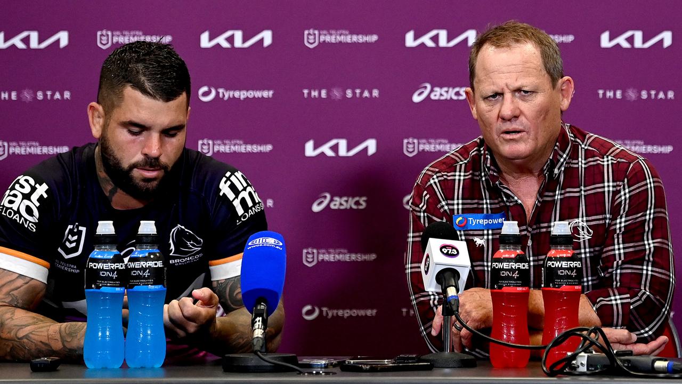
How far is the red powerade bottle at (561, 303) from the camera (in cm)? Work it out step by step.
Edge pixels: (563, 221), (559, 360)
Actual size across the view ≈ 21.6 cm
Size in pixels = sqrt((563 - 559)^2 + (360 - 221)^2) = 139 px
Focal length ≈ 1800 px
Depth = focal length * actual size / size in pixels = 1800 * 21.6 / 139 = 279.7 cm
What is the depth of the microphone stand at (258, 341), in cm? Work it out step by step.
Edge pixels: (221, 360), (297, 360)
Actual size across the view ≈ 11.4 cm
Size in pixels = 297 - 221 = 76 px
Depth = focal length * actual size / size in pixels = 1800 * 11.4 / 76 = 270.0 cm
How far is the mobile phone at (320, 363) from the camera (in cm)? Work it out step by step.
Edge pixels: (299, 359), (348, 359)
Actual size across the view ≈ 7.5 cm
Size in pixels = 348 - 299 = 49 px
Depth = focal length * actual size / size in pixels = 1800 * 7.5 / 49 = 275.5 cm
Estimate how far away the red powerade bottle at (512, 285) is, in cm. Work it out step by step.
Edge pixels: (509, 221), (509, 368)
Actual size across the view ≈ 22.8 cm
Size in pixels = 368 - 221 = 147 px
Depth = focal length * actual size / size in pixels = 1800 * 22.8 / 147 = 279.2 cm
